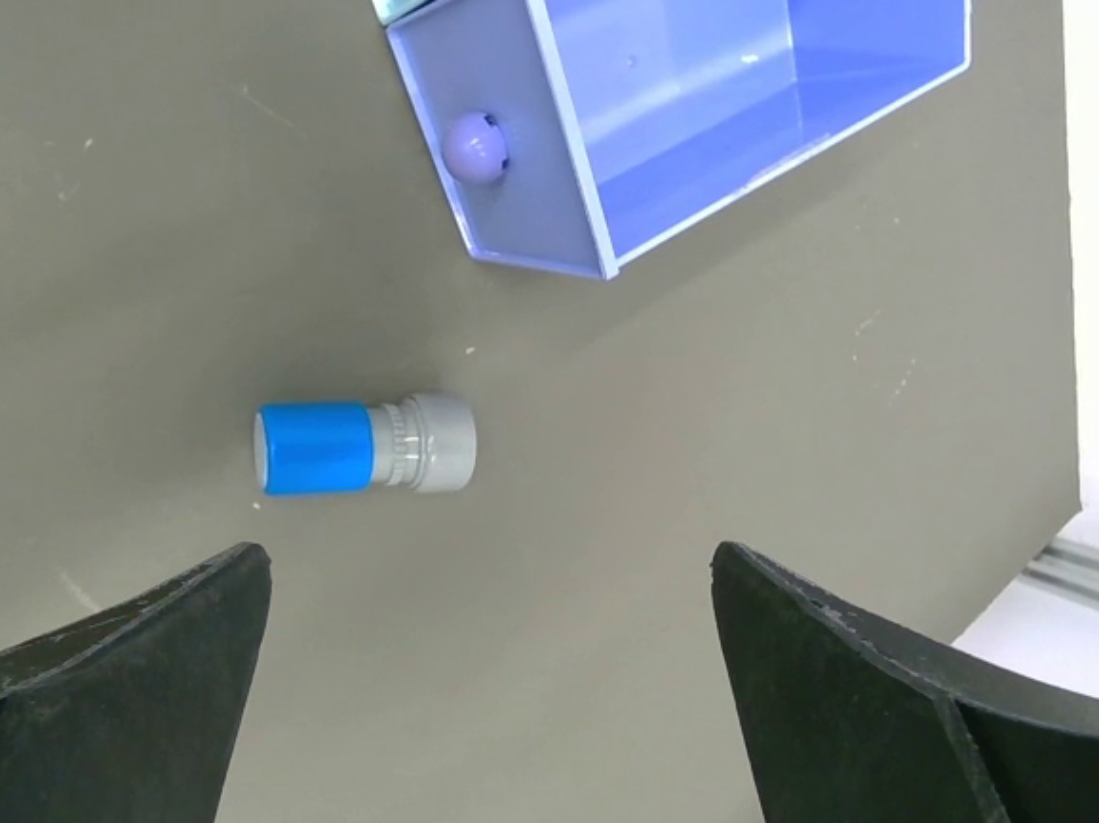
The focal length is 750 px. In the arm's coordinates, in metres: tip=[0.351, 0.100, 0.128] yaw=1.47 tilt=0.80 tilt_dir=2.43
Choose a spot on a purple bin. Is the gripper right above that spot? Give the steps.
Purple bin: at (696, 95)
Going straight down, the gripper lands at: (343, 469)
Error right in the picture ≈ 0.147 m
Error up in the picture ≈ 0.123 m
Picture right, in the arm's axes = (cos(yaw), sin(yaw)) = (cos(1.47), sin(1.47)) = (0.101, 0.995)
Picture up, in the arm's axes = (-sin(yaw), cos(yaw)) = (-0.995, 0.101)
Move = error right · picture right + error up · picture up = 0.147 · (0.101, 0.995) + 0.123 · (-0.995, 0.101) = (-0.108, 0.159) m
Target = tip + move = (0.351, 0.100) + (-0.108, 0.159) = (0.243, 0.259) m
Distance to move = √((-0.108)² + 0.159²) = 0.192 m
Lined up (within 0.02 m)? 0.192 ≥ 0.02, so no
